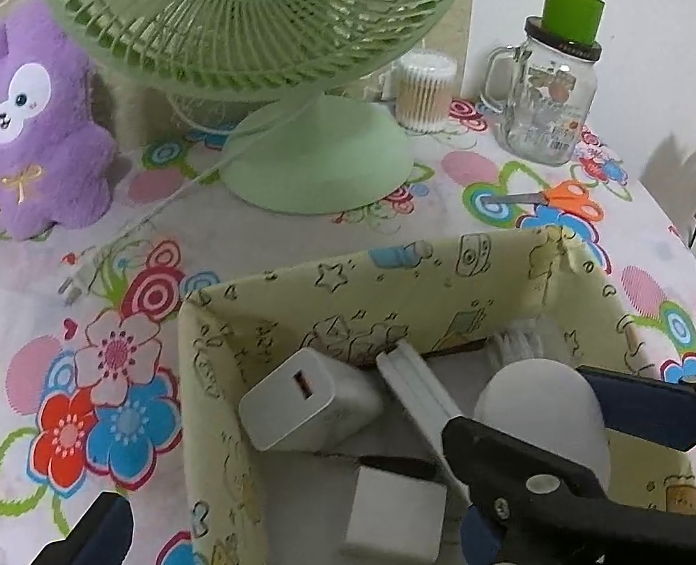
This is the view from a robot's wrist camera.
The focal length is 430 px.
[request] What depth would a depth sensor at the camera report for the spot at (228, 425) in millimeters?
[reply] 160
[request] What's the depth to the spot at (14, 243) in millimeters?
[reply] 335
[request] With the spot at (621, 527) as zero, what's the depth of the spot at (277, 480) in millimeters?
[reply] 154
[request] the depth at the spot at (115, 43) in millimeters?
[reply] 185
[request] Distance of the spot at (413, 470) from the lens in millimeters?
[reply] 199
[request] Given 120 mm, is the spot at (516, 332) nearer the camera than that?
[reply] Nope
